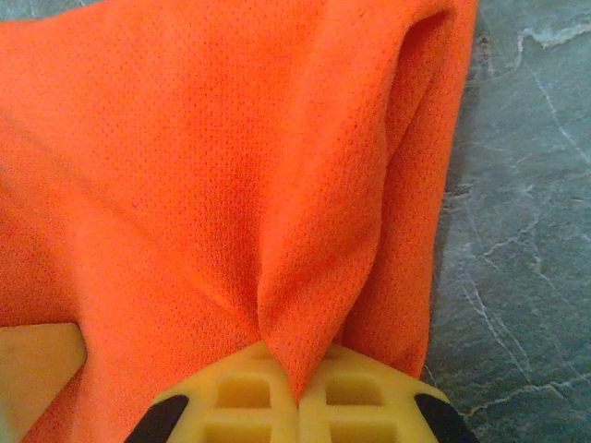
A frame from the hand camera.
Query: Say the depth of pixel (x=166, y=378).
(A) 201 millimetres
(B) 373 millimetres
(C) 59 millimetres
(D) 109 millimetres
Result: (D)
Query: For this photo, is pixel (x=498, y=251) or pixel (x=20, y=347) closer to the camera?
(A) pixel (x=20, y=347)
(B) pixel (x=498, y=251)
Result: (B)
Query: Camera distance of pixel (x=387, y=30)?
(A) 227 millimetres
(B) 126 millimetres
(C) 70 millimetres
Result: (C)
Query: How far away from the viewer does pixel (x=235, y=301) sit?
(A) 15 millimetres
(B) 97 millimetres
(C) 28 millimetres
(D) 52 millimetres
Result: (B)
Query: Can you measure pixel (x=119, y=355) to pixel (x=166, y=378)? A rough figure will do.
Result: 20 millimetres
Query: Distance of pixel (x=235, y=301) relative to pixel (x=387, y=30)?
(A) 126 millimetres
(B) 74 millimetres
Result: (B)
